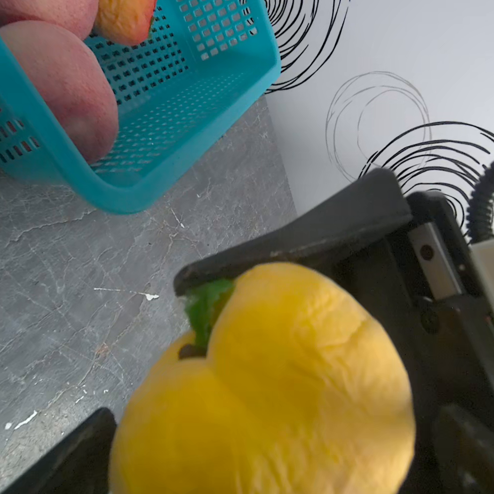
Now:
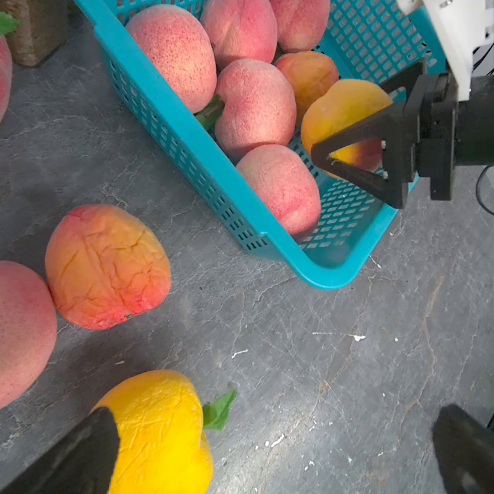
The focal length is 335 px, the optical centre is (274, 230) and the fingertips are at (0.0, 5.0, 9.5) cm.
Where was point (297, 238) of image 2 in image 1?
[80, 148]
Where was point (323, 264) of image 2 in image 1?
[112, 183]
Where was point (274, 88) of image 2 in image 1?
out of view
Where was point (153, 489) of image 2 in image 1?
out of view
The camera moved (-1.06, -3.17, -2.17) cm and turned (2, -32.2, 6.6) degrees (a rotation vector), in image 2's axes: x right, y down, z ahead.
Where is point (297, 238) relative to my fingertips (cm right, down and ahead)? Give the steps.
Same point in image 1: (80, 148)
Lens distortion: small, but non-square pixels can throw off triangulation
Depth ~ 26.8 cm
Right of the camera = (x - centre x) * depth / focal length = (297 - 274) * 26.8 / 335 = 1.8 cm
Down from the camera = (y - centre y) * depth / focal length = (238 - 230) * 26.8 / 335 = 0.6 cm
Offset = (right, down, depth) - fingertips = (1.8, 0.6, 26.8) - (0.0, 5.0, 9.5) = (1.8, -4.4, 17.3) cm
Between the fingers? no
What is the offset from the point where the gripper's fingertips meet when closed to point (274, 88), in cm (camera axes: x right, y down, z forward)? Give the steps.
Same point in image 1: out of view, so can't triangulate
Depth ~ 27.1 cm
Right of the camera ~ 0.0 cm
Down from the camera ~ -10.8 cm
Offset = (right, down, depth) - fingertips = (0.0, -10.8, 27.1) - (0.0, 5.0, 9.5) = (0.0, -15.8, 17.6) cm
Between the fingers? no
